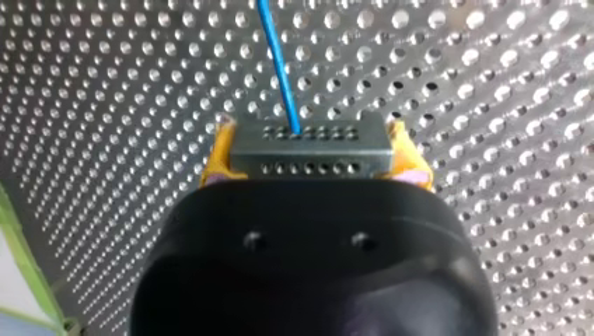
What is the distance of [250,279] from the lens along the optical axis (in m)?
0.065

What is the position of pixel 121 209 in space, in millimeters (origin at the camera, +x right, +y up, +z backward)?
(-175, -37, -421)

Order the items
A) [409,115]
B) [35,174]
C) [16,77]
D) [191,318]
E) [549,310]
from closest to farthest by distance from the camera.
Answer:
[191,318], [409,115], [549,310], [16,77], [35,174]

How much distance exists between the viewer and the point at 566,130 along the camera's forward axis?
240 mm

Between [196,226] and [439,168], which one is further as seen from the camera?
[439,168]

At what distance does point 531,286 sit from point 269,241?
11.65 inches

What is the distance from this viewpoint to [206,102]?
1.049 feet

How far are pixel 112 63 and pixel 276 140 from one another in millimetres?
263

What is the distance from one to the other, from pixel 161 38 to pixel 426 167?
0.247 meters

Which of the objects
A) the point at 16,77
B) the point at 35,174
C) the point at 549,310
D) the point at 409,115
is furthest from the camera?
the point at 35,174

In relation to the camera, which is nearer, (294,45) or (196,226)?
(196,226)

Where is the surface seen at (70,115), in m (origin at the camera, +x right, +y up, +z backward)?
(-0.201, 0.051, -0.377)

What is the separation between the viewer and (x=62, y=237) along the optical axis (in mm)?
482

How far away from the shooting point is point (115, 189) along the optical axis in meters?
0.408

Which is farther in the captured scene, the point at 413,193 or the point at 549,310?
the point at 549,310

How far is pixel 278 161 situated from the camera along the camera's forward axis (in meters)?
0.112

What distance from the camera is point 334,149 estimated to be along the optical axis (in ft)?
0.365

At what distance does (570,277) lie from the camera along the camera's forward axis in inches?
11.34

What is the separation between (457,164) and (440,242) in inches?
8.57

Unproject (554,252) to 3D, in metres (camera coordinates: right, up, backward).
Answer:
(0.173, -0.054, -0.282)

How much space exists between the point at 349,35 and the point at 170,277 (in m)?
0.220

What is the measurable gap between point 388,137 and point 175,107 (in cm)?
24.8

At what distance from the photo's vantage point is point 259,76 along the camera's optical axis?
290mm
